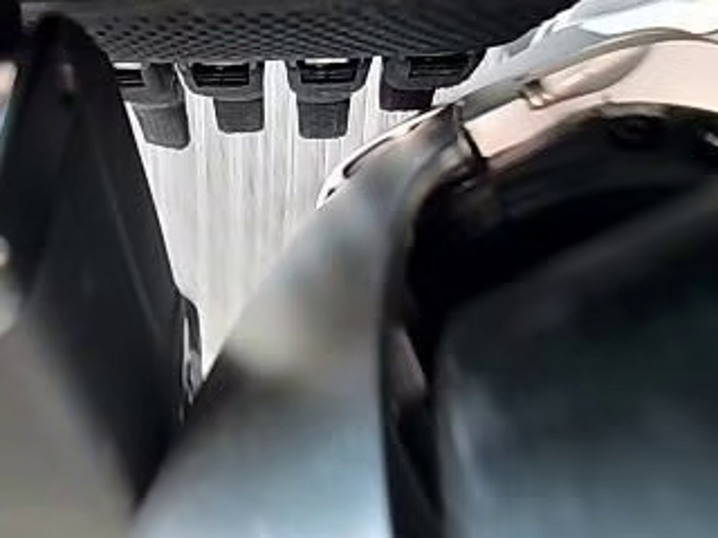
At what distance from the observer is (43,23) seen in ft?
0.192

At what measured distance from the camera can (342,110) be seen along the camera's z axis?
0.133m

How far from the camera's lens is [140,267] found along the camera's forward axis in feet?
0.217

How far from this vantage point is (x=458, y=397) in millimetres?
73

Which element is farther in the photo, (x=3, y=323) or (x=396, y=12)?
(x=396, y=12)

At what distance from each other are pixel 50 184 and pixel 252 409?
1.45 inches

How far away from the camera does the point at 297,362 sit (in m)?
0.083

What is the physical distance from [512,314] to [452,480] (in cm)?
2.0

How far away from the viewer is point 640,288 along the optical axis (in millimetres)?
72

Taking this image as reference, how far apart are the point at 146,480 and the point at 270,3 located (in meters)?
0.052

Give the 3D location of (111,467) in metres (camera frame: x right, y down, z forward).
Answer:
(-0.023, 0.019, 0.063)

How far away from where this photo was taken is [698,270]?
71 mm

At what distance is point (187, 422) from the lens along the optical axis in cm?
8.0

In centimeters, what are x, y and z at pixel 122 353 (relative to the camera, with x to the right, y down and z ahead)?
(-2.2, 0.8, 6.2)

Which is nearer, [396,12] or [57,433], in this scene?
[57,433]

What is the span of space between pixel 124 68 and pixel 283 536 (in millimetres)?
71

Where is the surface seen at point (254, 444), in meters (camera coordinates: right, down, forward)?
(-0.011, 0.020, 0.075)

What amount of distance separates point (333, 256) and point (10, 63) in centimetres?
5.6

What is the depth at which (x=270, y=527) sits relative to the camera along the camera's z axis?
6.6 centimetres
